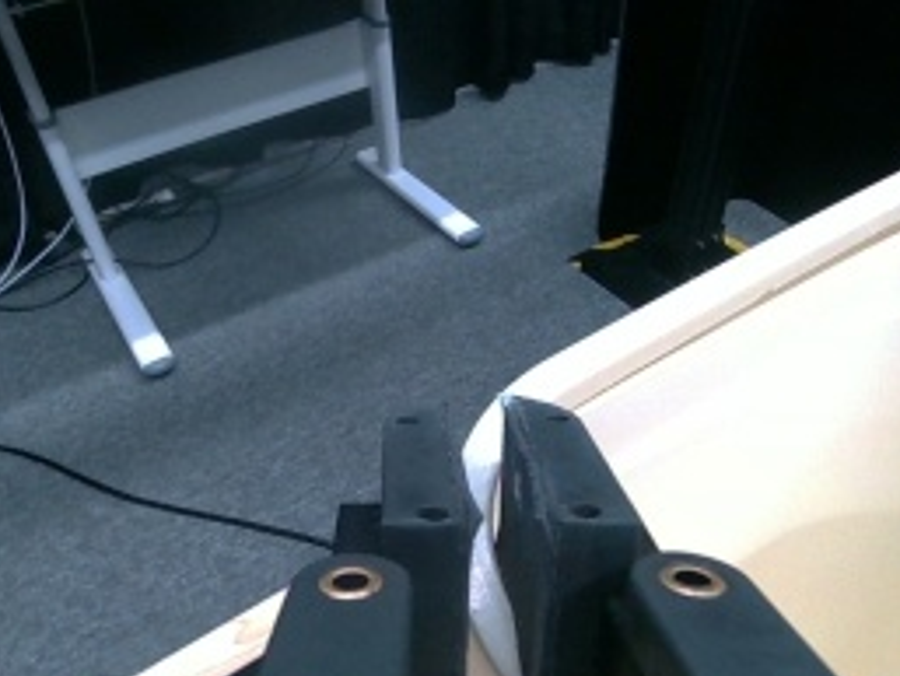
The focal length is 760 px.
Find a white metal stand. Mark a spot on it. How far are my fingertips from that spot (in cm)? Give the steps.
Where the fingertips would meet: pixel (466, 472), depth ≈ 11.4 cm
White metal stand: pixel (145, 120), depth ≈ 159.5 cm
Ahead = object depth − fingertip depth = 159.5 − 11.4 = 148.1 cm
Right of the fingertips ≈ -55.0 cm
Down from the fingertips ≈ -64.4 cm
Distance = √(ahead² + right² + down²) = √(148.1² + (-55.0)² + (-64.4)²) = 170.6 cm
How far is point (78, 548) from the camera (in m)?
1.24
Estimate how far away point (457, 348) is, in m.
1.50
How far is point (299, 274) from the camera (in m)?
1.71
